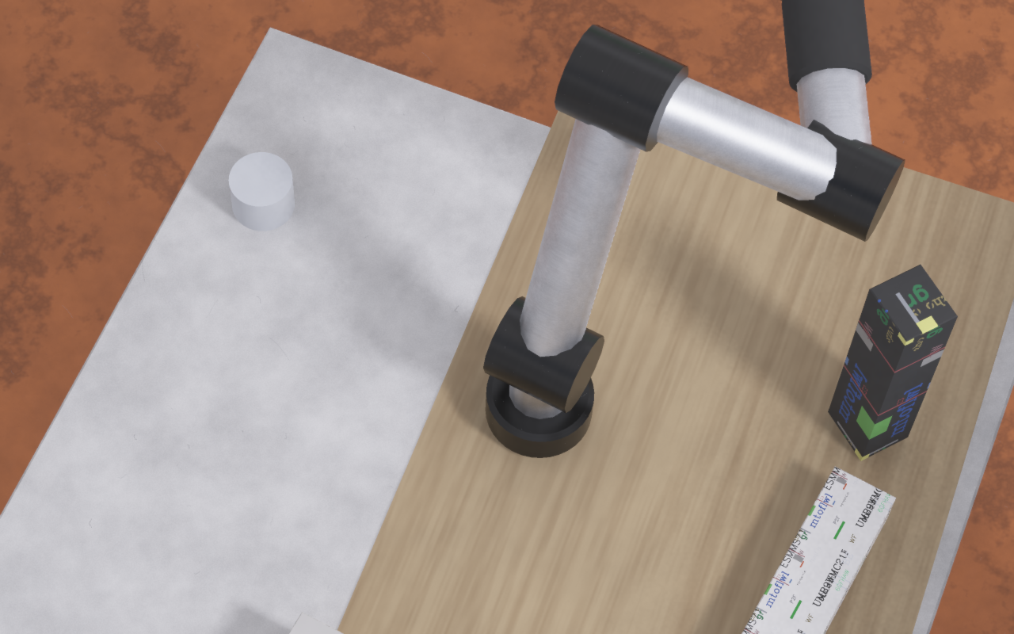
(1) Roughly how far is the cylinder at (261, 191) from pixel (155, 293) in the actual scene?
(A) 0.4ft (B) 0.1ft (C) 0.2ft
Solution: A
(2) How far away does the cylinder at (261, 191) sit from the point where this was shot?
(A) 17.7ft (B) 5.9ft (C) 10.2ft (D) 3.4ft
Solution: B
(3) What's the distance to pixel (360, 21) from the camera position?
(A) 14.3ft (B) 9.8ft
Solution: B
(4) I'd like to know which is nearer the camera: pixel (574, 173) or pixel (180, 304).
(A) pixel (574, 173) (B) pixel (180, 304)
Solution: A
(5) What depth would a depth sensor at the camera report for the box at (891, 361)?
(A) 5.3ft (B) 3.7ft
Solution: A
